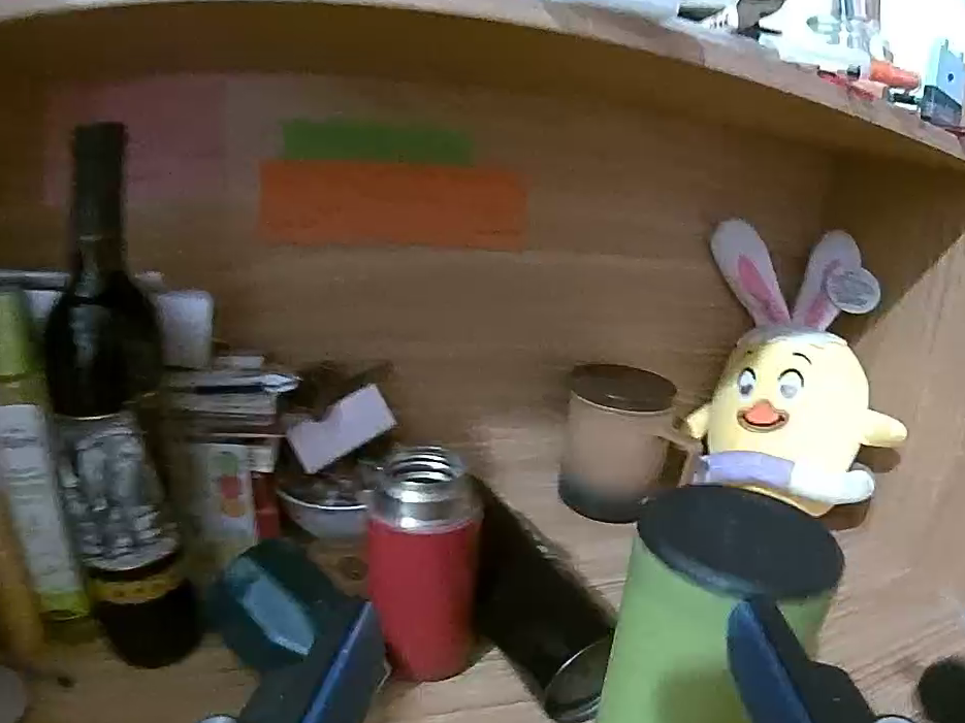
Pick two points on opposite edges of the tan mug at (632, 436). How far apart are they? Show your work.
Physical size: about 13.0 cm
Edges: (624, 522), (640, 370)
Apparent size = sqrt((640 - 624)^2 + (522 - 370)^2) = 153 px
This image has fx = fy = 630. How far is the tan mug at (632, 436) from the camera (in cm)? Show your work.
Distance from the camera = focal length * physical size / apparent size = 630 * 13.0 / 153 = 53.5 cm
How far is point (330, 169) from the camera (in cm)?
41.1
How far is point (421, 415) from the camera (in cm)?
52.4
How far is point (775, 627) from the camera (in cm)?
9.9
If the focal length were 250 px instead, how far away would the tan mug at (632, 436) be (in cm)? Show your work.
Distance from the camera = focal length * physical size / apparent size = 250 * 13.0 / 153 = 21.2 cm
